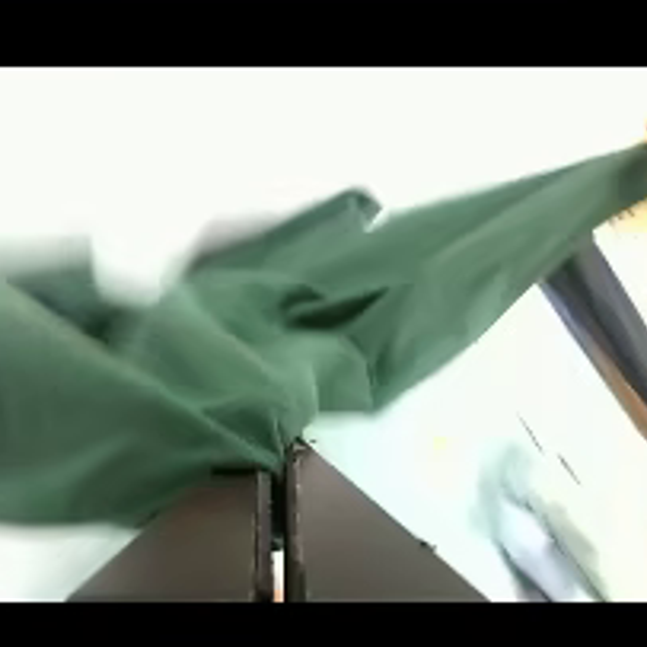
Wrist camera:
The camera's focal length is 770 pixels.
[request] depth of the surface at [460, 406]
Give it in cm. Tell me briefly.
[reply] It's roughly 90.9 centimetres from the lens.
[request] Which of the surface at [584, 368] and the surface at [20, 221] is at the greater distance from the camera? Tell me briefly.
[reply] The surface at [584, 368], it's more distant.
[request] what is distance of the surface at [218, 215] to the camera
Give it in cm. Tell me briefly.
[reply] Roughly 73.4 centimetres.
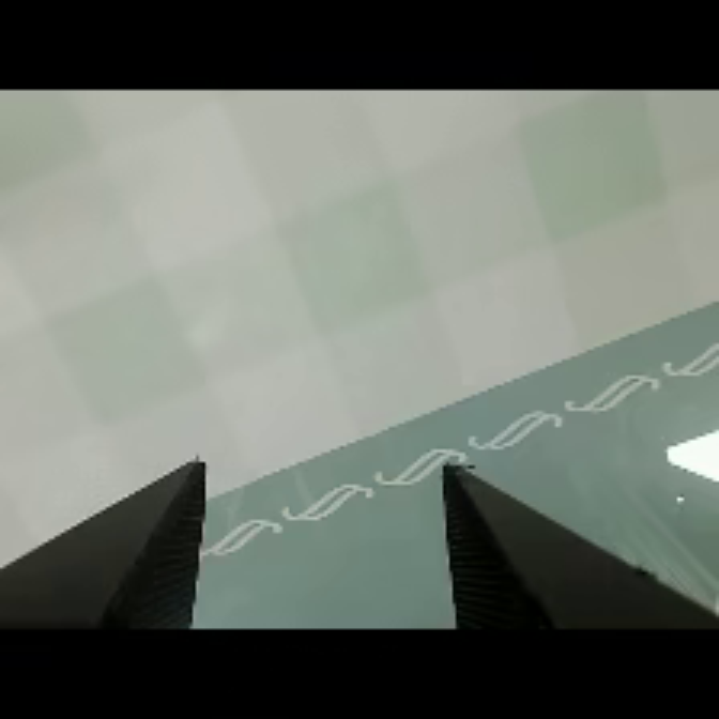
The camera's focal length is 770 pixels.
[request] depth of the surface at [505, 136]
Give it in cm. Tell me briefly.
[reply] It's roughly 22.8 centimetres from the lens.
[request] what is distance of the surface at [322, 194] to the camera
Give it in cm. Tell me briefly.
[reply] Roughly 23.1 centimetres.
